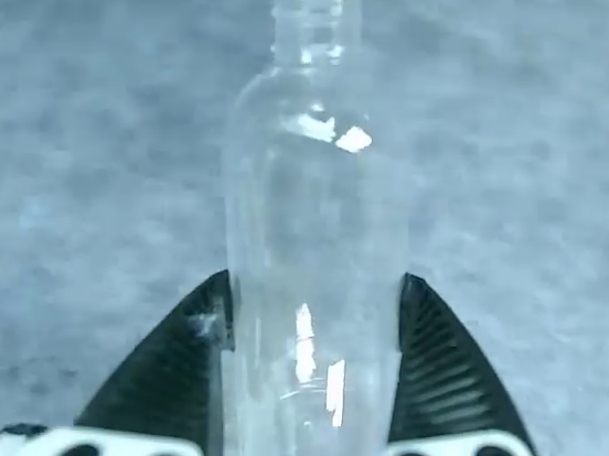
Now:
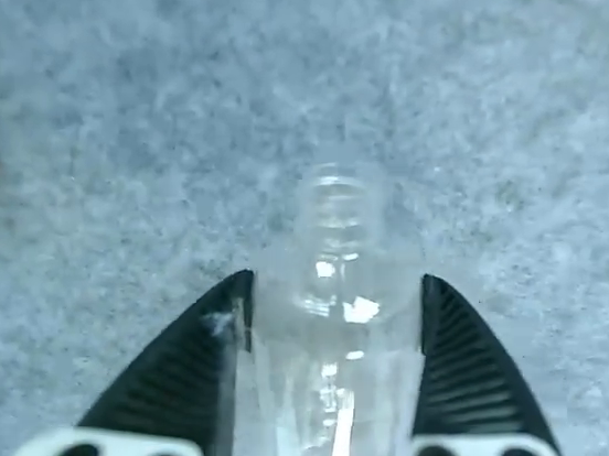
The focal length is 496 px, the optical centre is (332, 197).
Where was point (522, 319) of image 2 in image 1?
out of view
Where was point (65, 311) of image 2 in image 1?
[233, 66]
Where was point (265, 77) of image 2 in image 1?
out of view
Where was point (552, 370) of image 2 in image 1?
out of view
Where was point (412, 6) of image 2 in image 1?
out of view
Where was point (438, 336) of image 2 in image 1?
on the gripper
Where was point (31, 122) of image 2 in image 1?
out of view
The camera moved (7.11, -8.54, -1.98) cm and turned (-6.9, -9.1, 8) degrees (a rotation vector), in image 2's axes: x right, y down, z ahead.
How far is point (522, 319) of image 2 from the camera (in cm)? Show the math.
Match in image 1: out of view, so can't triangulate
Depth by eye ≈ 14.4 cm
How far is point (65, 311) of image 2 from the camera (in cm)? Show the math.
Match in image 1: (233, 66)
Lens distortion: small
Without the rotation = (233, 66) rotated by (6.9, 9.1, -8) degrees = (289, 14)
Disparity in y = 14 − 311 = -297 px
Pixels from centre = 14 − 197 = -183 px
Depth = (focal length × move down − pixels from centre × move ahead) / disparity = (496 × (-8.54) − (-183) × (-1.98)) / (-297) = (-4235.84 − 362.34) / (-297) = -4598.18 / (-297) = 15.5 cm
